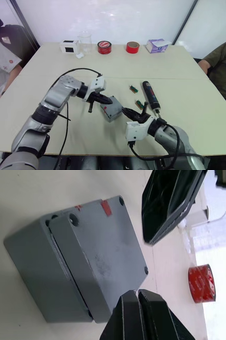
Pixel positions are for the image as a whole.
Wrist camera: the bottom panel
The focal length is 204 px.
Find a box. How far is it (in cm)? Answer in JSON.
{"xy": [59, 267], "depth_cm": 11.9}
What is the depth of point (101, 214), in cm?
13.0
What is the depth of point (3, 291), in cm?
12.6
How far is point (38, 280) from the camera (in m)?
0.13
